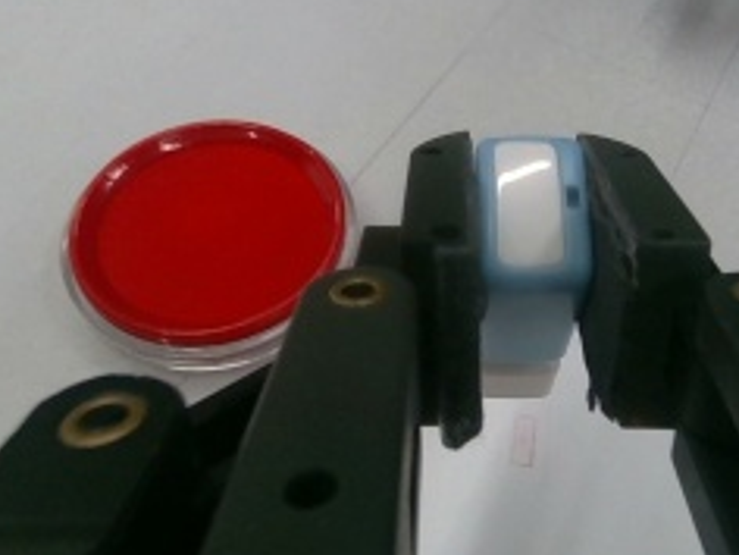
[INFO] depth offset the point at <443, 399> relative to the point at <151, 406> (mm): 22
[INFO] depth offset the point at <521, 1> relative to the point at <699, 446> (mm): 198
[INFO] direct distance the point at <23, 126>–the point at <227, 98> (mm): 65
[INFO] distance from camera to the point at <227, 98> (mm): 247
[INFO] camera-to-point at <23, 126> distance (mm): 241
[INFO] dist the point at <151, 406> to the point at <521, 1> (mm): 259
